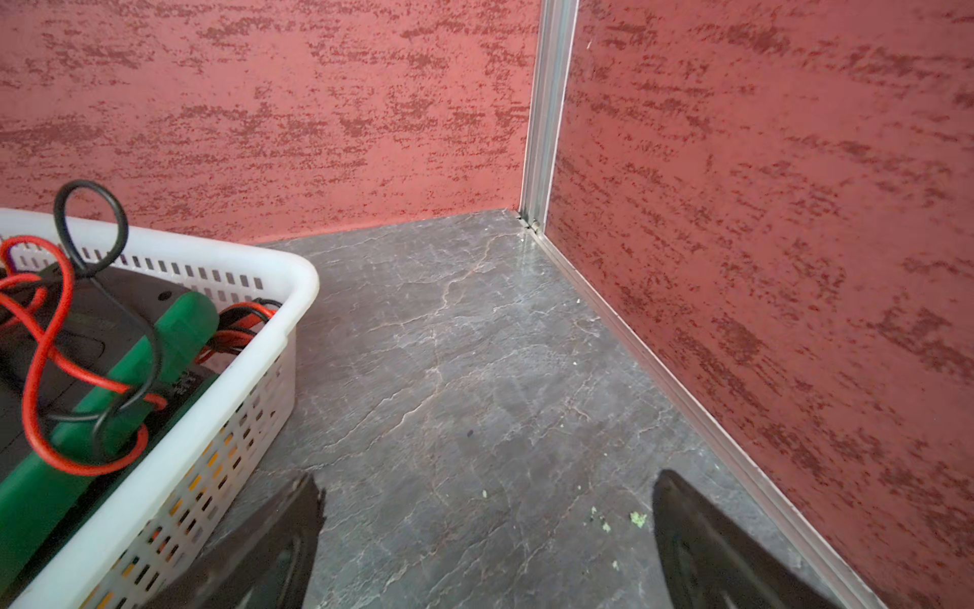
The lateral shift required before the jaws line up with the basket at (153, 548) is 14.3 cm to the left.
Measured along the approach axis, the fingertips are short of the basket by 2.4 cm.
Seen from the hand camera, aiming at the basket calls for a shift down.
